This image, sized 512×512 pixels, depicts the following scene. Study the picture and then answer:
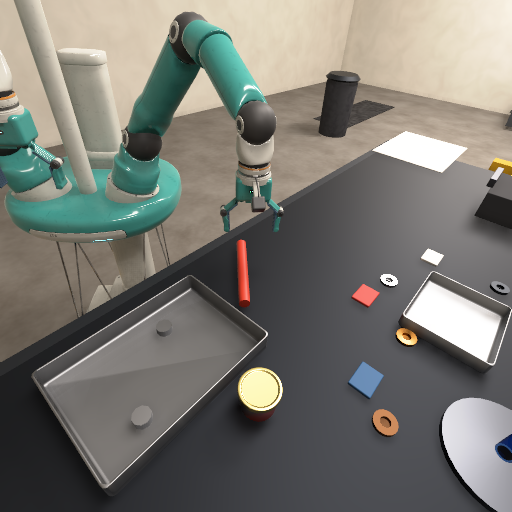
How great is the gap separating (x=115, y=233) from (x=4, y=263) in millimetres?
1578

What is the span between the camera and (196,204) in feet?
8.69

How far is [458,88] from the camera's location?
5720mm

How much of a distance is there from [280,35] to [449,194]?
17.063ft

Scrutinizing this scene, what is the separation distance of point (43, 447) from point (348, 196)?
1.06 meters

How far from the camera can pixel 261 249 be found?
87.8 centimetres

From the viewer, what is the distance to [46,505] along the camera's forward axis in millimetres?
428

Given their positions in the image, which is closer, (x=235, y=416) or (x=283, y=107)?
(x=235, y=416)

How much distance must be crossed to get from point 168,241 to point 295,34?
5018 millimetres

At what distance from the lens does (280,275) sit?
80.1 cm

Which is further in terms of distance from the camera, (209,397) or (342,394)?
(342,394)

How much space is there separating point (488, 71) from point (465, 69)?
35.6 cm

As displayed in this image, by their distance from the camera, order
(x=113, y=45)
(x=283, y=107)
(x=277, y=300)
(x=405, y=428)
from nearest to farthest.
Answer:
(x=405, y=428), (x=277, y=300), (x=113, y=45), (x=283, y=107)

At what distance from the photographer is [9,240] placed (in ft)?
7.09

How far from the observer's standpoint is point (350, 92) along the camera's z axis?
374.1 cm

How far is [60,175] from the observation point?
0.58 m

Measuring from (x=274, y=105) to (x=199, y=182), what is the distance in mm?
2884

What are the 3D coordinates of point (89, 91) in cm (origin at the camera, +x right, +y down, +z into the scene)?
(-51.9, -51.3, 98.1)

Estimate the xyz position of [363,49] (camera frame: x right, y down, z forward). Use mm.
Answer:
(2207, -4239, 6453)

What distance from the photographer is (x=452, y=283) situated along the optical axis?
77.3cm

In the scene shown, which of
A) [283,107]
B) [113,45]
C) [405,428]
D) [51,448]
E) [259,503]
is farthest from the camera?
[283,107]

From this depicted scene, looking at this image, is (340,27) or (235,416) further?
(340,27)

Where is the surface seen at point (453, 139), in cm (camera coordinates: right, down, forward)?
(268.6, -158.4, 427.5)
